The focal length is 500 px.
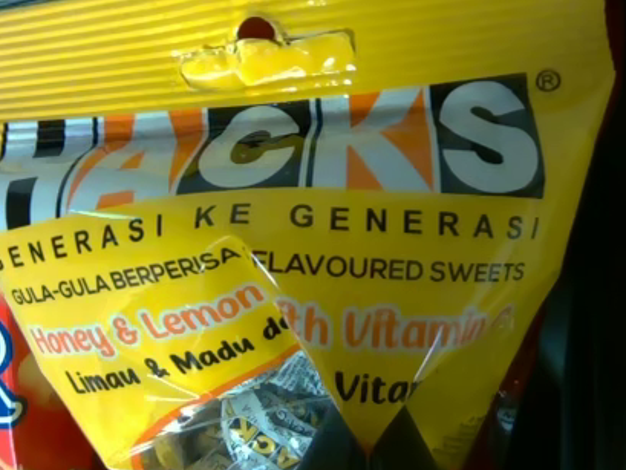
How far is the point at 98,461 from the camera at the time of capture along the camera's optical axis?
0.406ft

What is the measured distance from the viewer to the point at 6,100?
102mm

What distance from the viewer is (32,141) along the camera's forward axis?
0.331 feet

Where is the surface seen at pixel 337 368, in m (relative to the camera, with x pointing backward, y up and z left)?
(-0.081, -0.022, -0.004)

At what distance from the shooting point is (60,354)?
0.311 feet

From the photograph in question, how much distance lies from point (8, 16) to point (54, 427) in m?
0.086

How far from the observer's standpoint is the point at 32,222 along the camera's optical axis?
0.093 meters

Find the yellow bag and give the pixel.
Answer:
[271,202]

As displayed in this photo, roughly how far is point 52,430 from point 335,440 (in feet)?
0.250

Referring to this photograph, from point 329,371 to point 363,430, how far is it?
0.035 ft

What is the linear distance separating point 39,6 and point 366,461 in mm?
99

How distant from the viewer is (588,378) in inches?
5.78

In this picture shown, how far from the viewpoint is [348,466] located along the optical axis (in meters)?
0.067

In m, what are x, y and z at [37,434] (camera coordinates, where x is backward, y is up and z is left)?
(-0.115, -0.044, 0.061)

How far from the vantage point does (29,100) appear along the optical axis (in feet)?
0.331

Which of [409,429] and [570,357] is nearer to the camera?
[409,429]
